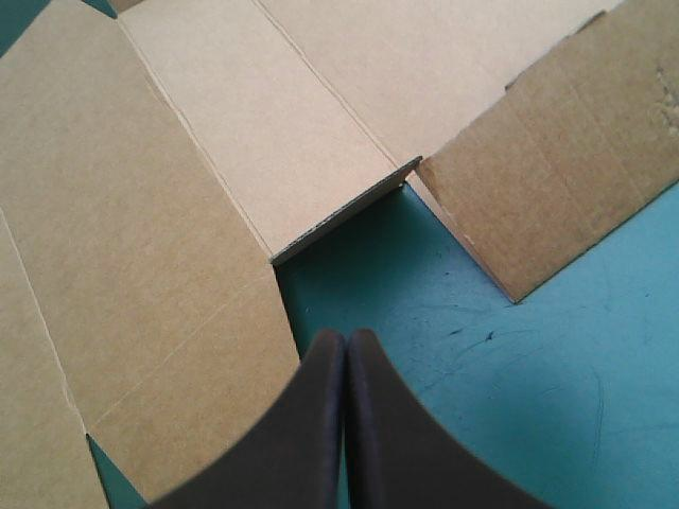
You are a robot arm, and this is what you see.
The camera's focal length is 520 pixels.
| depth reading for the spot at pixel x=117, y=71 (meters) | 0.447 |
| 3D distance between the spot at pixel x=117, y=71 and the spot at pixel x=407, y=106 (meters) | 0.257 |
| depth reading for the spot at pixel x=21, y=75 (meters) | 0.493 |
